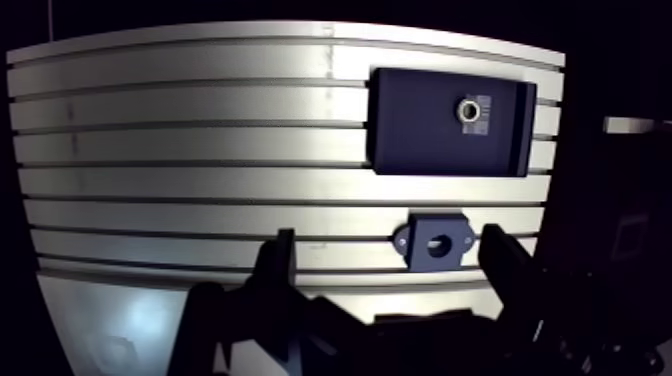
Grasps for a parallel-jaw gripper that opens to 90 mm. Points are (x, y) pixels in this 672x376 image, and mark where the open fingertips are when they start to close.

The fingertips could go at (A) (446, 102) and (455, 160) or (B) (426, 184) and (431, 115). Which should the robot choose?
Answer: B

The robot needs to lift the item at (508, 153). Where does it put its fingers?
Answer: [[434, 122], [443, 178]]

